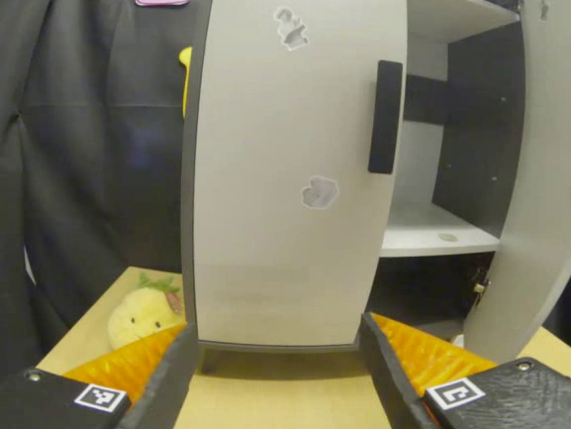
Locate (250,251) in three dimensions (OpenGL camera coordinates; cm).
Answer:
(-4.4, -5.5, -40.8)

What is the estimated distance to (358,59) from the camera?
0.32m

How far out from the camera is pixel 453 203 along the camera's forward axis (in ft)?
2.06

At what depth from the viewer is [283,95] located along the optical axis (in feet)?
1.10

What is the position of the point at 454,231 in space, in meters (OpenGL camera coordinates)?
(0.317, -0.046, -0.537)

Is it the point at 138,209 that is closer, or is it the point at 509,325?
the point at 509,325

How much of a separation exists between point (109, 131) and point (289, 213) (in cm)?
58.4

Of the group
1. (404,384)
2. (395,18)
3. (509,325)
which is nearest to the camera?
(404,384)

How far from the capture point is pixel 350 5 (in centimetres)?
29.5

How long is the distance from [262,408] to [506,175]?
62.2cm

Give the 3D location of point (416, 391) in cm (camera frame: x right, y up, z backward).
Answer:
(4.5, -7.3, -8.8)

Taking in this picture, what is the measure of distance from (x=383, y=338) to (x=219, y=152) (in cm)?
29.6

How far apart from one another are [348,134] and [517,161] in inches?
12.95

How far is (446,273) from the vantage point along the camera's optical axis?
0.65m

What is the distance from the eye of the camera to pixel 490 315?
1.574 ft

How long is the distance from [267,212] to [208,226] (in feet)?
0.26

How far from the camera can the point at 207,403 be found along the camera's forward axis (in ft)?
1.47

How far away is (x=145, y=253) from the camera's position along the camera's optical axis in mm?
812

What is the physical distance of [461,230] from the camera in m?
0.54

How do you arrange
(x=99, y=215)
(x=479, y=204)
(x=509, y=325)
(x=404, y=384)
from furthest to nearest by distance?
(x=99, y=215) > (x=479, y=204) > (x=509, y=325) > (x=404, y=384)

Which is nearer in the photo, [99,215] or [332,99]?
[332,99]

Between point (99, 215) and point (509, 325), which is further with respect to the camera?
point (99, 215)

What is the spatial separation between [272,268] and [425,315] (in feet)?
1.30
